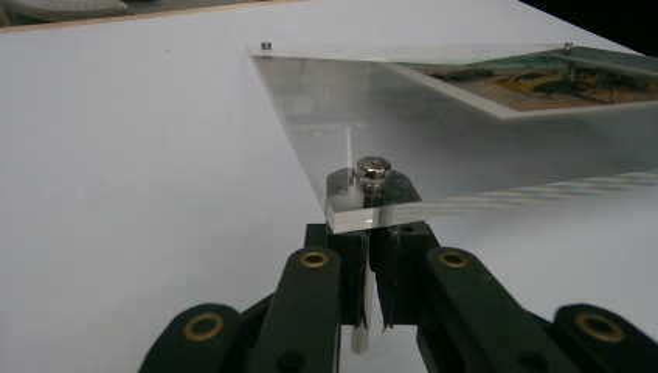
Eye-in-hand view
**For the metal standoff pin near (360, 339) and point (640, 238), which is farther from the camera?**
point (640, 238)

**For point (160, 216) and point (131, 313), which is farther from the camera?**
point (160, 216)

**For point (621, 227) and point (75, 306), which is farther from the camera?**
point (621, 227)

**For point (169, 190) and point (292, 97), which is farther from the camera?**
point (292, 97)

